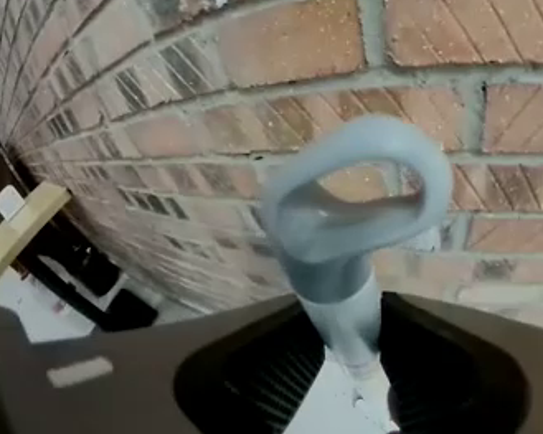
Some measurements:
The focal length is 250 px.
Find the depth of the brick wall seen at (495, 2). Roughly is fine. Spell it out. -> two inches
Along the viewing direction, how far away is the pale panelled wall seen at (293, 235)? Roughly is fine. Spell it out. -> not in the image
